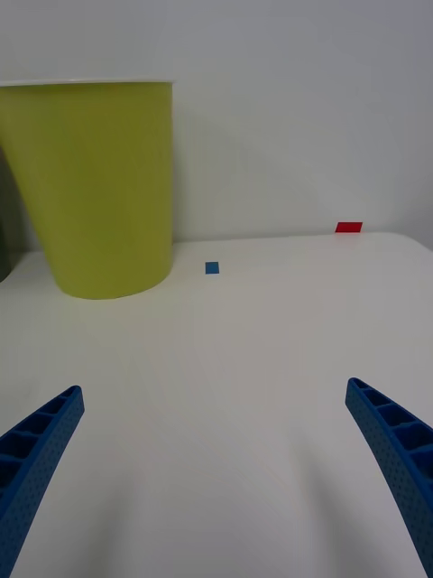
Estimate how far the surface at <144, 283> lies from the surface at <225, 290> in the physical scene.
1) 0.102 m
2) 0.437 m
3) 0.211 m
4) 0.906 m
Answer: 1)
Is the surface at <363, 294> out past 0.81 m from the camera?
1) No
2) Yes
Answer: 1)
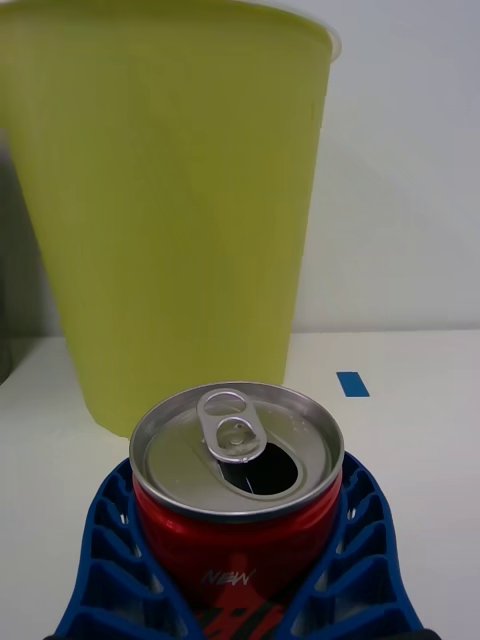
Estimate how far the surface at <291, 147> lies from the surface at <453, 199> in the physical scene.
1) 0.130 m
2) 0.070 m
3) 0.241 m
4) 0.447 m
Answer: 3)
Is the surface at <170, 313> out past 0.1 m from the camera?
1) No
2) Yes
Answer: 2)
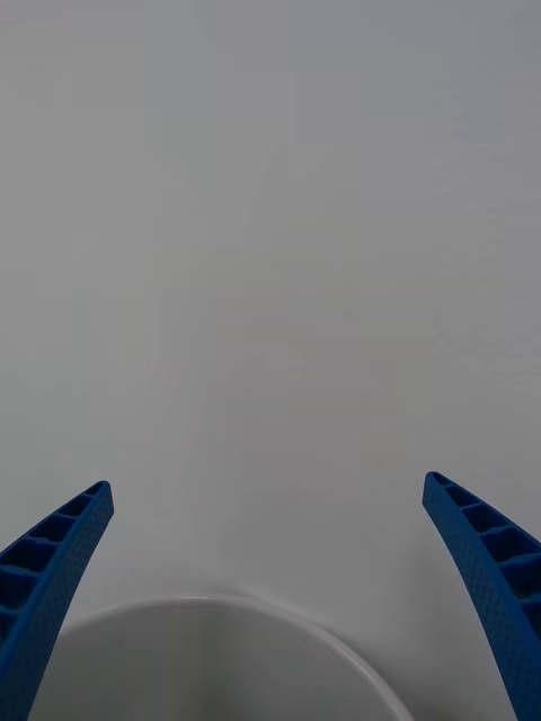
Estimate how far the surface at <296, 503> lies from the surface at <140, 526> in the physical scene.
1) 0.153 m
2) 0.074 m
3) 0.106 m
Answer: 3)
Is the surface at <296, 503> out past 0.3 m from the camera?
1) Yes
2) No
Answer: 2)
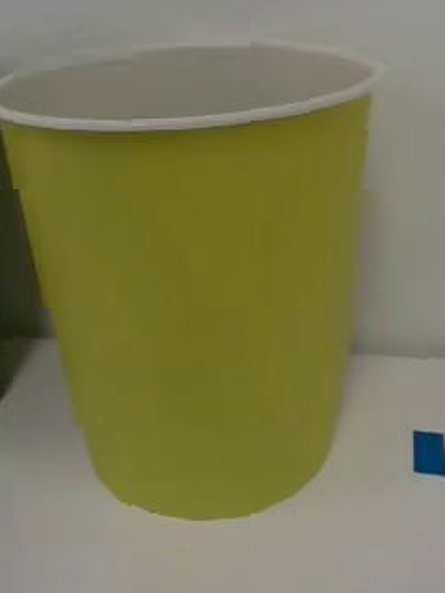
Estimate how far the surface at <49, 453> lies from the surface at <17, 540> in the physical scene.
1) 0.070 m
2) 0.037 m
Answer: 1)
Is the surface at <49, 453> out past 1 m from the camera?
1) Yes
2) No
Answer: 2)
